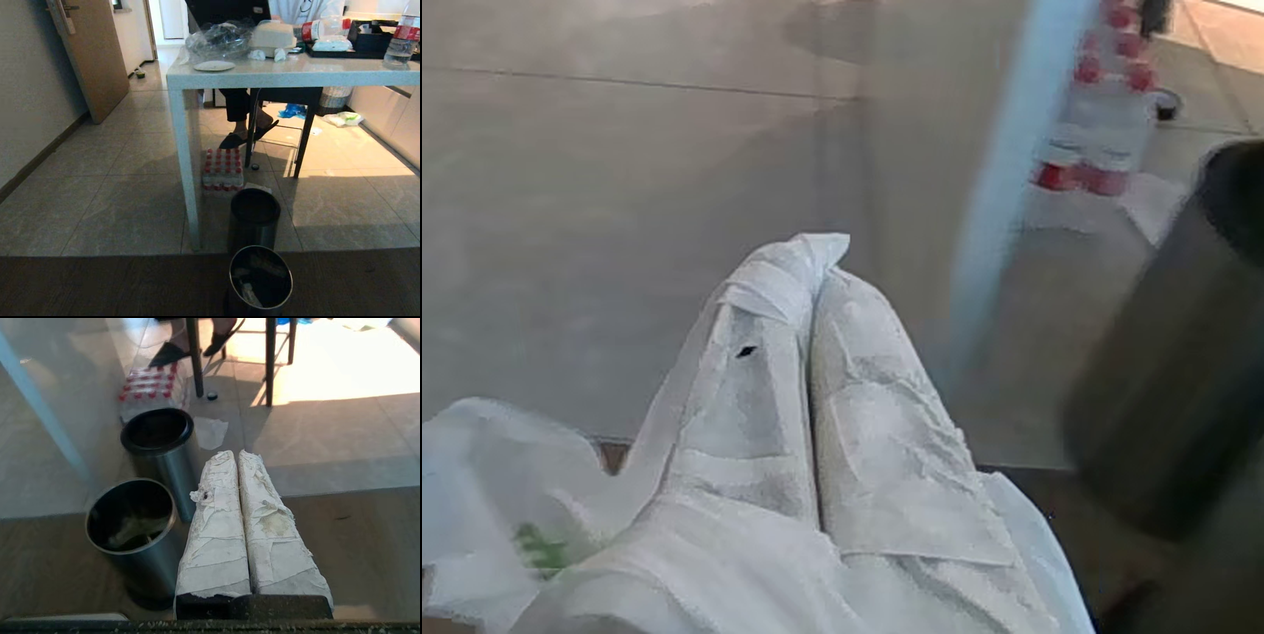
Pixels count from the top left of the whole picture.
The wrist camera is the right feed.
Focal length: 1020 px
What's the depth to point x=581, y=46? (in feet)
4.7
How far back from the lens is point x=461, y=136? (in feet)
4.1
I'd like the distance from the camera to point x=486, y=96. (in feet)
4.3
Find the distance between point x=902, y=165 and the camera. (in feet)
3.6
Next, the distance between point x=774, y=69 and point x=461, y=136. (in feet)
1.5
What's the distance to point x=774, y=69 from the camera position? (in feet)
4.8
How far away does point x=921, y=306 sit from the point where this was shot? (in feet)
3.1
